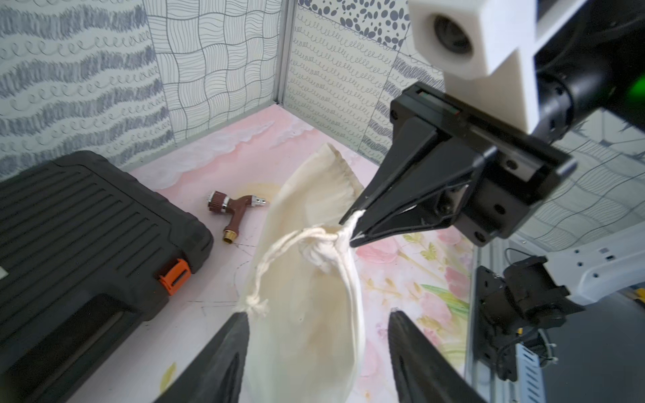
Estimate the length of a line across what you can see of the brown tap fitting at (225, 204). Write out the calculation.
Real size ≈ 7.2 cm
Opposite edges: (212, 193), (242, 218)
Apparent size = √((242 − 212)² + (218 − 193)²) = 39 px
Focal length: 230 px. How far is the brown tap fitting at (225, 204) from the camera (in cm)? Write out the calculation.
Distance from the camera = focal length × real size / apparent size = 230 × 7.2 / 39 = 42.5 cm
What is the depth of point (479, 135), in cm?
12.8
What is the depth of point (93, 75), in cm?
36.8
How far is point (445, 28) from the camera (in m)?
0.09
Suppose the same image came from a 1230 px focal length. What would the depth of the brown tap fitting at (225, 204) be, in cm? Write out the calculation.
Distance from the camera = focal length × real size / apparent size = 1230 × 7.2 / 39 = 227.1 cm
